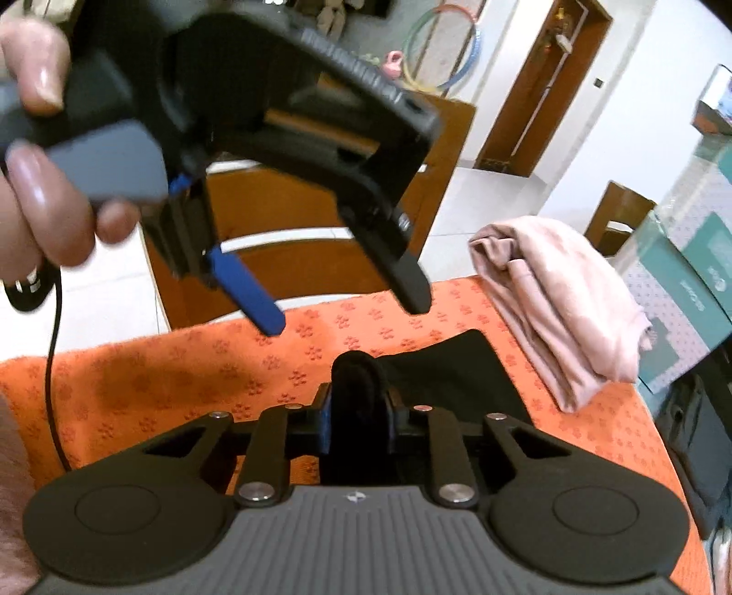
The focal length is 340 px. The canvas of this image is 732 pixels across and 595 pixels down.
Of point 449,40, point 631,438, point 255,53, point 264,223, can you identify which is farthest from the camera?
point 449,40

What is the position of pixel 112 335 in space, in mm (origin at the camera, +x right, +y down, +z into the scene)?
(-822, 79, 915)

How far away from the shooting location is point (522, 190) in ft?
8.81

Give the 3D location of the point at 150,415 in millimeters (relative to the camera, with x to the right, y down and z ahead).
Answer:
(-124, 62, 168)

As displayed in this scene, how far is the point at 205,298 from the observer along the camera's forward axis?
40.7 cm

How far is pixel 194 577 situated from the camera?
0.03 meters

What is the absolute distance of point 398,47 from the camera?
8.312 ft

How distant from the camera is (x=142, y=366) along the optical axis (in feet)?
0.60

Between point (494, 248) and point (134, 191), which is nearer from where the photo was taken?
point (134, 191)

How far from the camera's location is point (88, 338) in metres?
0.88

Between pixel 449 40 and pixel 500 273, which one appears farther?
pixel 449 40

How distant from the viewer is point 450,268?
1.62 meters

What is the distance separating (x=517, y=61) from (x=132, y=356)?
2860 mm

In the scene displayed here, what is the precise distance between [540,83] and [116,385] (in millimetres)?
3551

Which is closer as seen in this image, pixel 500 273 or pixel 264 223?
pixel 500 273

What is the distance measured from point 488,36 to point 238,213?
255.1cm

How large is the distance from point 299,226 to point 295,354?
10.10 inches

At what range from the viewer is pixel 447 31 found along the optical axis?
2.01 metres

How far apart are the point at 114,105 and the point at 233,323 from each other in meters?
0.17

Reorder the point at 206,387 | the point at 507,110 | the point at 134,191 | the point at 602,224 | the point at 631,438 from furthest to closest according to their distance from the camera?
the point at 507,110, the point at 602,224, the point at 631,438, the point at 206,387, the point at 134,191

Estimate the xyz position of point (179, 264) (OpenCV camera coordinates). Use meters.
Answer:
(-0.097, -0.026, 0.164)

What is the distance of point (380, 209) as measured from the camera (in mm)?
103

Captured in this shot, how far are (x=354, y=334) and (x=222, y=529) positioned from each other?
0.664 ft
